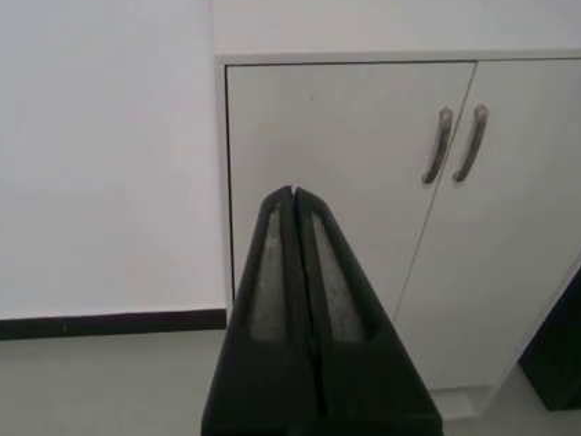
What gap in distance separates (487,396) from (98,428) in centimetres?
72.9

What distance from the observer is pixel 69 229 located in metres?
0.789

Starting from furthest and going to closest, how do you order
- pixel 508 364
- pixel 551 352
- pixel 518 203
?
pixel 551 352 > pixel 508 364 > pixel 518 203

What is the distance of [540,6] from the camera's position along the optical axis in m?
0.553

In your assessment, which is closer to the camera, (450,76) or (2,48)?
(450,76)

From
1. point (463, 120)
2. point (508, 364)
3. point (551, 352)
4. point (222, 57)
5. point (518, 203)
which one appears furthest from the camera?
point (551, 352)

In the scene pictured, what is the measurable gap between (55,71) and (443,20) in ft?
1.668

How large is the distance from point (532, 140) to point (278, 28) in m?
0.288

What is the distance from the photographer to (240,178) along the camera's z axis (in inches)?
17.83

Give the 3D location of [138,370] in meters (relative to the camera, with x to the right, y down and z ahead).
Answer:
(-0.321, 0.321, 0.920)

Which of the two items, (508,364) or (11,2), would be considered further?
(508,364)

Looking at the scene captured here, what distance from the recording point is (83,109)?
2.149ft

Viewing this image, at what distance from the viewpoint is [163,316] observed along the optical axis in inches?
37.79

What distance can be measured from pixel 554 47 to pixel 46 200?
74.1cm

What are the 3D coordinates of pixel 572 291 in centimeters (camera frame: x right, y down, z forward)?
(49.3, 13.1, 82.7)

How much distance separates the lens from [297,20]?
18.29 inches

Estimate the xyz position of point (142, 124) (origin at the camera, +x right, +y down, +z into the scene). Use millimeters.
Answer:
(-230, -144, 684)

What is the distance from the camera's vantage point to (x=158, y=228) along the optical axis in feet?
2.673

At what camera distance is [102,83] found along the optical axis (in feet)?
2.084

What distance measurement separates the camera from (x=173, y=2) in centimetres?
58.7

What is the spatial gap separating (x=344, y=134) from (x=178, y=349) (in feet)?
2.303

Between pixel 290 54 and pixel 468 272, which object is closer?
pixel 290 54

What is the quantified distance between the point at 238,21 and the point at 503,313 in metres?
0.550
